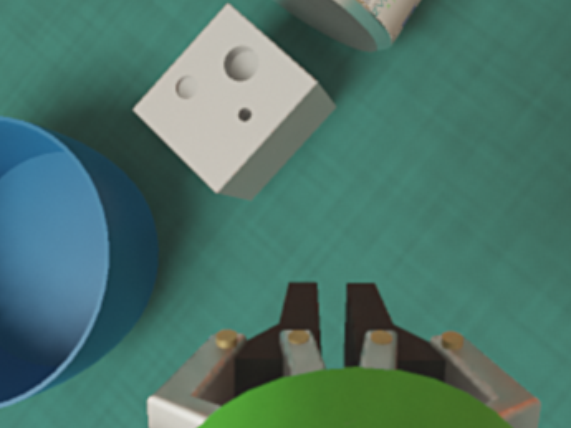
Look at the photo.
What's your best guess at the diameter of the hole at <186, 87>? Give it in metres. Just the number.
0.01

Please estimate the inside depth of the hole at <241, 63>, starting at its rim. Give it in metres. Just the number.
0.01

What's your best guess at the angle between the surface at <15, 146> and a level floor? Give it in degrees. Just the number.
81

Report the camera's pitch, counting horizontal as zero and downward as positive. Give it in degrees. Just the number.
76

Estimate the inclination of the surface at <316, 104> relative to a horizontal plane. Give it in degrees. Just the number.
90

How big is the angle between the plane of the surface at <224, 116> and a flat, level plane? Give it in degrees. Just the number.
0

